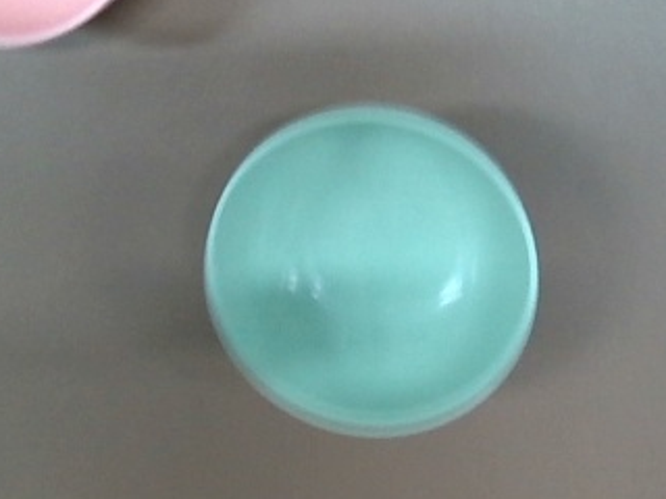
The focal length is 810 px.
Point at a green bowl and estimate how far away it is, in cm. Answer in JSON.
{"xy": [373, 252], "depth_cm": 37.1}
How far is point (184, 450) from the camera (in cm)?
43.0
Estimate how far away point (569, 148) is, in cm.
35.2
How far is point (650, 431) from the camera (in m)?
0.395
